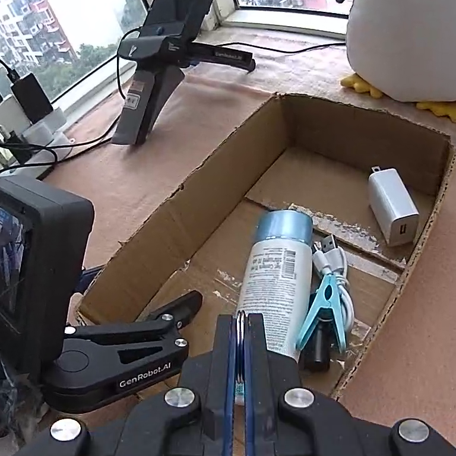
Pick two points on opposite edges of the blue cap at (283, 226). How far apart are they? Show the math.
Actual size ~ 4.0 cm
Edges: (257, 224), (312, 229)
Apparent size = sqrt((312 - 257)**2 + (229 - 224)**2) = 55 px
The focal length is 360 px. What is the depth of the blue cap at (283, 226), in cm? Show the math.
Distance = focal length * actual size / apparent size = 360 * 4.0 / 55 = 26.2 cm
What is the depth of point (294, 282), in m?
0.231
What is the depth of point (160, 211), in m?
0.265
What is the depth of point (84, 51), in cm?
58.4
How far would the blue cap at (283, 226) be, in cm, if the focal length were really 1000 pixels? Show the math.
Distance = focal length * actual size / apparent size = 1000 * 4.0 / 55 = 72.7 cm
